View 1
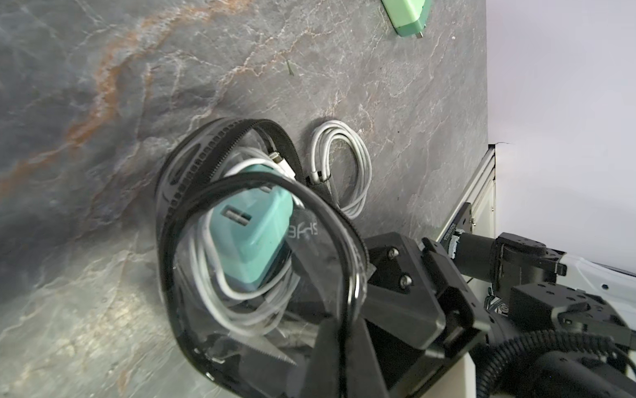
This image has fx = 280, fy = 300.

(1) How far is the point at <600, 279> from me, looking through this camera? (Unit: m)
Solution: Approx. 0.279 m
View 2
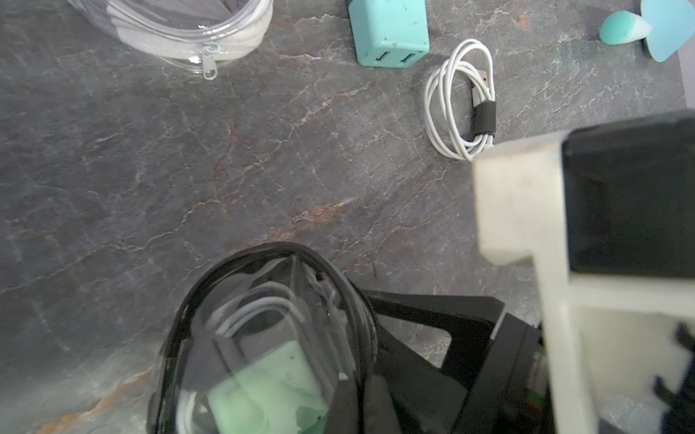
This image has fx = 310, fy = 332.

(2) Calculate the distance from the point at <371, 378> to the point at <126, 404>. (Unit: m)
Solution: Approx. 0.120 m
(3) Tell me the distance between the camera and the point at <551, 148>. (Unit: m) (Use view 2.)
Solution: Approx. 0.060 m
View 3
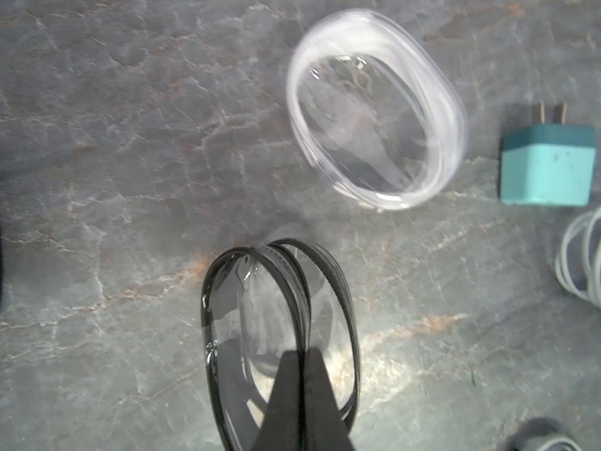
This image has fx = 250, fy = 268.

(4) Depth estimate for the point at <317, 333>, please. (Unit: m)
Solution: Approx. 0.171 m
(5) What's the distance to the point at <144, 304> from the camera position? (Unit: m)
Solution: Approx. 0.162 m
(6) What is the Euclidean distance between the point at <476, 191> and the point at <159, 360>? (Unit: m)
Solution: Approx. 0.239 m
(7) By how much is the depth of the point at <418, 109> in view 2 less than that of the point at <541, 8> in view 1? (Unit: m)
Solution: 0.229 m
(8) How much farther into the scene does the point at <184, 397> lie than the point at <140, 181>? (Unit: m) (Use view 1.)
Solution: Approx. 0.030 m
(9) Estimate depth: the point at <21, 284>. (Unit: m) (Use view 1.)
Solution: Approx. 0.109 m
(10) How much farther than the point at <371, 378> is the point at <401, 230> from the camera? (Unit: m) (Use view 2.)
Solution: Approx. 0.118 m
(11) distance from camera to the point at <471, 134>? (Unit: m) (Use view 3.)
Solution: Approx. 0.177 m
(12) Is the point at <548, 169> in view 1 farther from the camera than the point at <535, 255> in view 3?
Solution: Yes
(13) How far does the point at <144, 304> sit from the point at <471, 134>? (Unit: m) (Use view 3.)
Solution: Approx. 0.244 m
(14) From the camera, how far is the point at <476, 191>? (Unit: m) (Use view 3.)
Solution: Approx. 0.179 m
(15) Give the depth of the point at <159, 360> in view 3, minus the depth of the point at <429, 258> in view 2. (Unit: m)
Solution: -0.045 m
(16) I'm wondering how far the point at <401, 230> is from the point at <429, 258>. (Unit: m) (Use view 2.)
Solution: Approx. 0.029 m
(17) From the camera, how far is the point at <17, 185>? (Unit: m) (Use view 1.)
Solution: Approx. 0.104 m
